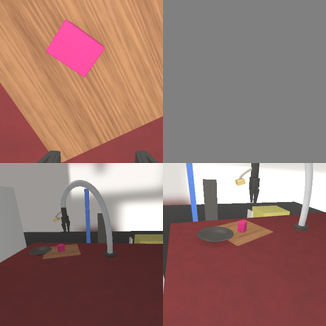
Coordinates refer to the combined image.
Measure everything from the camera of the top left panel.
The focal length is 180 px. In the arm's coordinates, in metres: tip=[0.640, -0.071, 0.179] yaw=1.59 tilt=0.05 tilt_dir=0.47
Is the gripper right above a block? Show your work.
Block: pixel (75, 48)
Where the gripper would land: (96, 89)
Gap right in the image ~ -0.022 m
Gap up in the image ~ 0.062 m
Image right, in the arm's axes = (cos(yaw), sin(yaw)) = (cos(1.59), sin(1.59)) = (-0.019, 1.000)
Image up, in the arm's axes = (-sin(yaw), cos(yaw)) = (-1.000, -0.019)
Move = gap right * image right + gap up * image up = -0.022 * (-0.019, 1.000) + 0.062 * (-1.000, -0.019) = (-0.062, -0.023) m
Target = tip + move = (0.640, -0.071) + (-0.062, -0.023) = (0.578, -0.094) m
Length of the move = sqrt((-0.062)**2 + (-0.023)**2) = 0.066 m
Lined up (within 0.02 m)? 0.066 >= 0.02, so no
